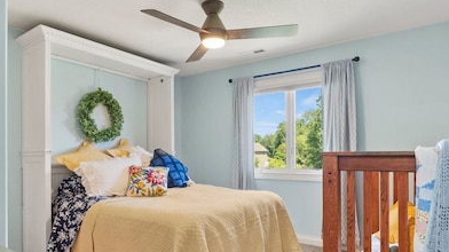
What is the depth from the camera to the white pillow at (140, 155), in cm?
394.7
